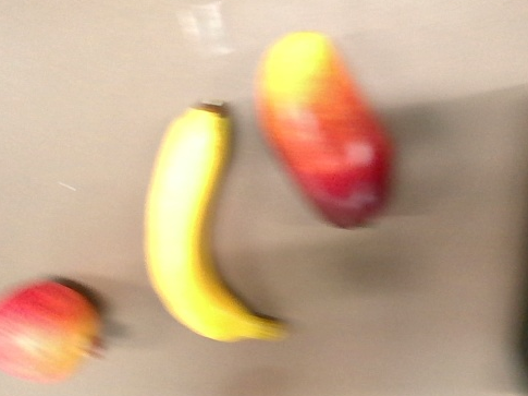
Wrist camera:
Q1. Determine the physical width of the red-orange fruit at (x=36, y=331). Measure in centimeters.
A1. 8.0 cm

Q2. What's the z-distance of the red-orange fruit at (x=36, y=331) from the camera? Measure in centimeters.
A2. 31.3 cm

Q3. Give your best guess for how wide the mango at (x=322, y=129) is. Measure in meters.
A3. 0.062 m

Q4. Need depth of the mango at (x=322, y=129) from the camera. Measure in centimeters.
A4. 23.8 cm

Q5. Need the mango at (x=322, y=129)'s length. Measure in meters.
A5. 0.118 m

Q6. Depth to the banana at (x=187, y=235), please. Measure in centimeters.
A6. 29.7 cm

